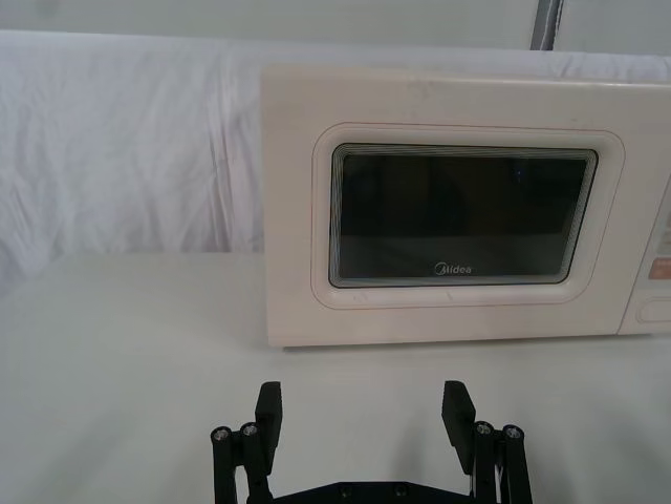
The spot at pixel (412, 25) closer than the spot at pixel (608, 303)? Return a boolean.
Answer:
false
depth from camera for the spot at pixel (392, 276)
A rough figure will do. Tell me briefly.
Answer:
The distance from the camera to the spot at pixel (392, 276) is 38 cm.
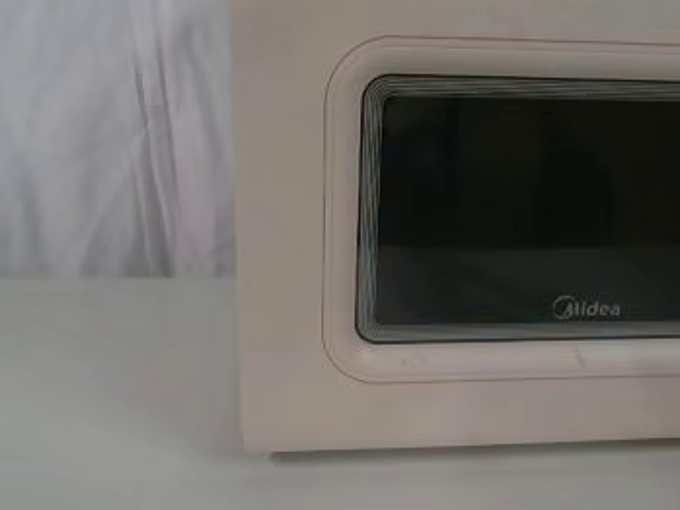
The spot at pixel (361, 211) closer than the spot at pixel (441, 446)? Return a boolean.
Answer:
true
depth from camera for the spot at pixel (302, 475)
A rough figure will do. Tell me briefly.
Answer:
The distance from the camera to the spot at pixel (302, 475) is 39 cm.
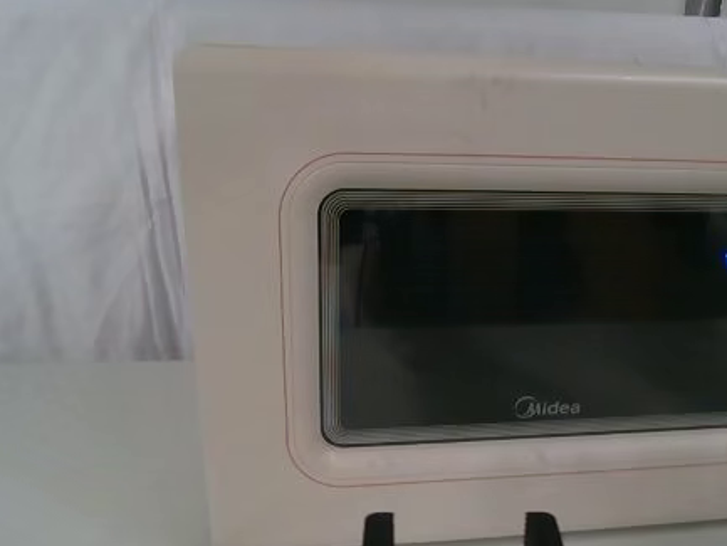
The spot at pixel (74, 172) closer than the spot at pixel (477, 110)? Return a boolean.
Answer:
false
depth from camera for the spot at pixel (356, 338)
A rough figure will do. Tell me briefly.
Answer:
The distance from the camera to the spot at pixel (356, 338) is 31 cm.
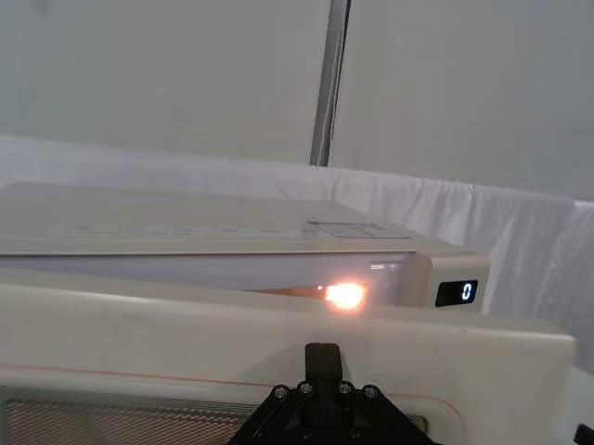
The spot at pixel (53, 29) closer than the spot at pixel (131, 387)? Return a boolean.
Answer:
false
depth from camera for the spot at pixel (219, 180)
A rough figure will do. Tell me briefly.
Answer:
The distance from the camera to the spot at pixel (219, 180) is 57 cm.
